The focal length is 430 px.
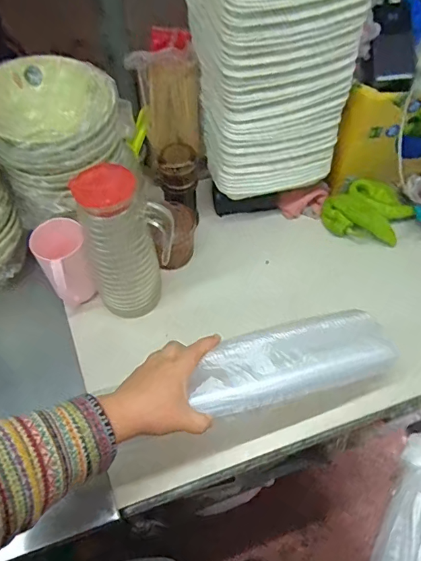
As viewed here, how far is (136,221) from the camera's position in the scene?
54.6 cm

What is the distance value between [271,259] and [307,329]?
228mm

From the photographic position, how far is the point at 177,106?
0.76 m

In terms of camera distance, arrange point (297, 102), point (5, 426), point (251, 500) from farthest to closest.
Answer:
point (251, 500) → point (297, 102) → point (5, 426)

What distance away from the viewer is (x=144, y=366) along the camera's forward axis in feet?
1.56

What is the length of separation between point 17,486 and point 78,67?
53.9 cm

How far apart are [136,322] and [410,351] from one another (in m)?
0.41

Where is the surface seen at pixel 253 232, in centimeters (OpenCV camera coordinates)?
(7.0, -7.5, 75.9)

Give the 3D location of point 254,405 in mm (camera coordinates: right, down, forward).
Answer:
(49, 140, 469)

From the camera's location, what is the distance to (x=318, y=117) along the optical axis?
675mm

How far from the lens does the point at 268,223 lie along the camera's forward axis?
0.77 m

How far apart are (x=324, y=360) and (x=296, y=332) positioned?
0.153 feet

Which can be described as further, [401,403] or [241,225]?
[241,225]

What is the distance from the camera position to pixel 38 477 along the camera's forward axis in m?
0.34

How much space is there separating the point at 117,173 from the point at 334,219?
14.77 inches

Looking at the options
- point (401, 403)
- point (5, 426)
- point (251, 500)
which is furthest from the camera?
point (251, 500)

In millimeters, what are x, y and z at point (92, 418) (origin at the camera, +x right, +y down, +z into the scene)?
(-110, 129, 383)

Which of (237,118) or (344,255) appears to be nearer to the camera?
(237,118)

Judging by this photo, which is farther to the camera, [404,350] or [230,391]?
[404,350]

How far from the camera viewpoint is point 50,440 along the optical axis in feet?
1.17

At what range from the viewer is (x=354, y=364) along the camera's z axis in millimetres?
518

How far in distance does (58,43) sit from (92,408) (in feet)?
4.55

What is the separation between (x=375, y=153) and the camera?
2.368 feet
